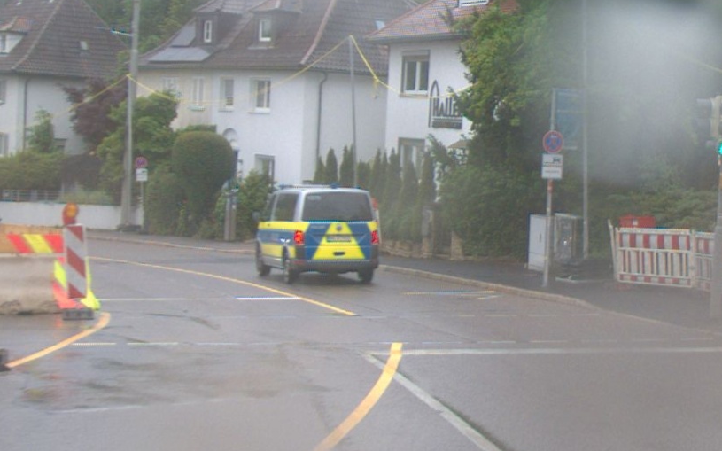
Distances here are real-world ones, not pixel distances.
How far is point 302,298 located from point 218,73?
34609mm

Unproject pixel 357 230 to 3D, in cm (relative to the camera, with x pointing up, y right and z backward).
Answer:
(-10, -7, -2923)

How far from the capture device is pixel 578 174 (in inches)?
1251

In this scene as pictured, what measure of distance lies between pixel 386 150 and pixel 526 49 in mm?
16952

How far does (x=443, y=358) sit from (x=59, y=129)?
6783cm

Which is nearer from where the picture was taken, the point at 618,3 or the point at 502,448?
the point at 502,448

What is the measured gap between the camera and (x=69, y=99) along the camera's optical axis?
81153mm

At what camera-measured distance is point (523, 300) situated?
2530 centimetres

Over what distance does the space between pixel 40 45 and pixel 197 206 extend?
3090cm

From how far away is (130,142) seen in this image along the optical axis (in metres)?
58.7

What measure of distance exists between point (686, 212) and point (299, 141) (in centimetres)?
2865

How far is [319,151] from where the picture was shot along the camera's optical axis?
54172 millimetres

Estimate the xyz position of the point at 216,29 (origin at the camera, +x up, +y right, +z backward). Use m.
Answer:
(7.92, -6.08, -61.76)

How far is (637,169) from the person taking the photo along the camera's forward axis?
30.6 metres

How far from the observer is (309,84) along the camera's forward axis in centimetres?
5379

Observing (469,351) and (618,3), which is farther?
(618,3)

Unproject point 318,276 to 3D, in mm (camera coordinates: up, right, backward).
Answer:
(-969, -851, -29297)

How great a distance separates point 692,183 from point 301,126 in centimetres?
2515

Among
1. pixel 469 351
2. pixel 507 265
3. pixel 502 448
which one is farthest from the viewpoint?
pixel 507 265

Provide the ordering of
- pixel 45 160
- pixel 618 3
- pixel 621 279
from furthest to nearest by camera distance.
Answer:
pixel 45 160 → pixel 618 3 → pixel 621 279

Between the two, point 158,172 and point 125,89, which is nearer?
point 158,172

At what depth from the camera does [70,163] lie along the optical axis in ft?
223

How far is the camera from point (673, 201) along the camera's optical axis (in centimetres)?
2682
